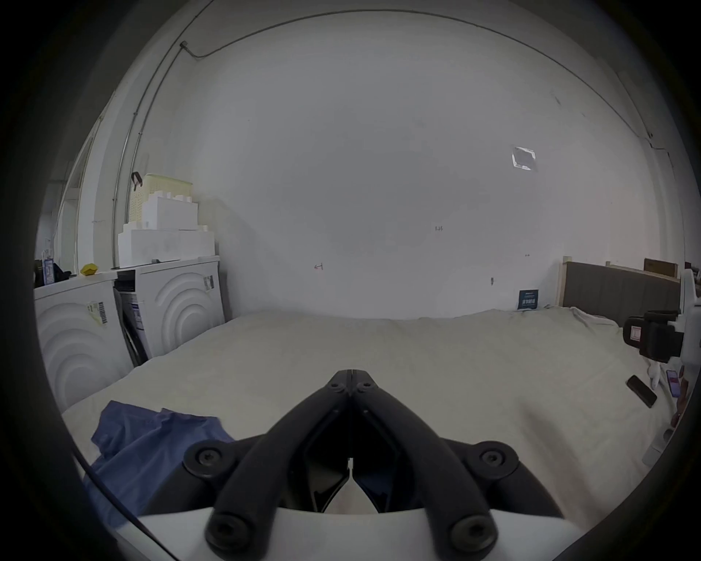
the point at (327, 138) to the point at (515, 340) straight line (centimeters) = 135.3
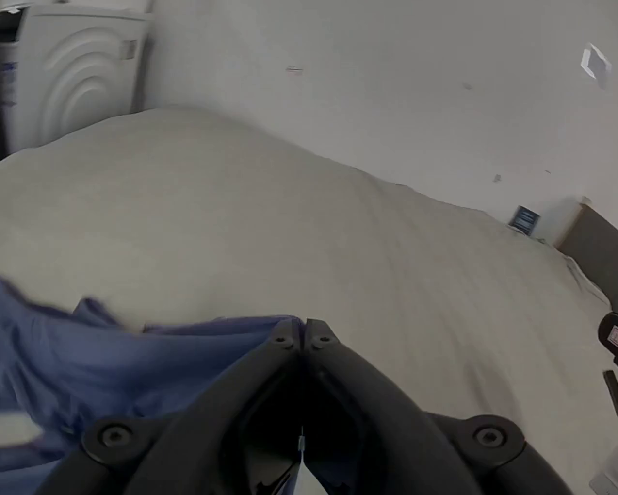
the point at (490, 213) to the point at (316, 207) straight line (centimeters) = 100.3
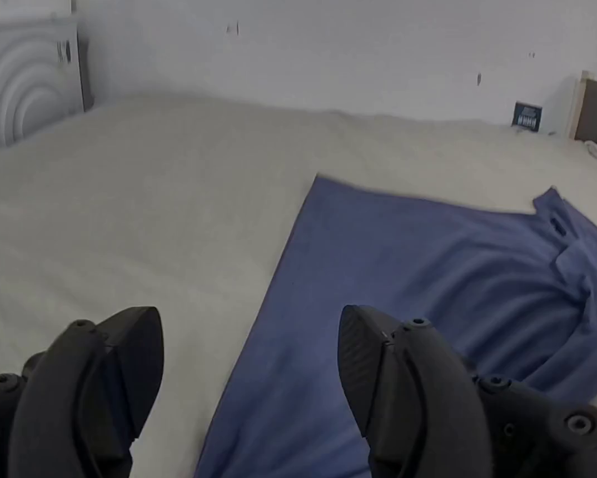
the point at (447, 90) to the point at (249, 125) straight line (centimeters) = 84.1
